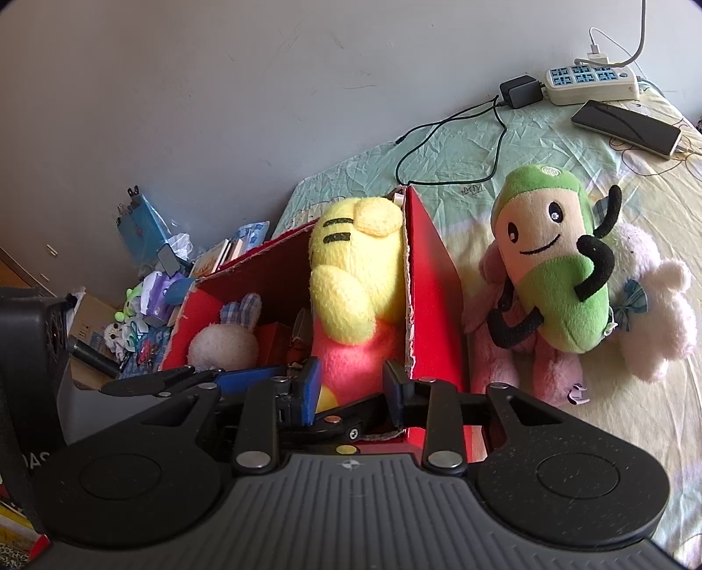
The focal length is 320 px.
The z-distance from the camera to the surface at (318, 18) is 422 mm.
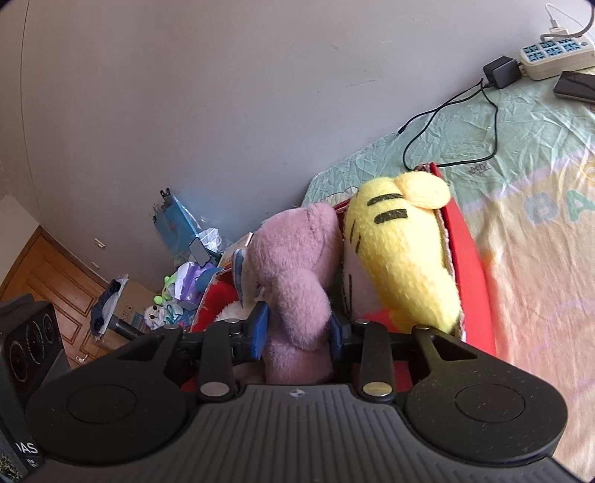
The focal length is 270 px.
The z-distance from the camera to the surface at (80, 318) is 1807 mm.
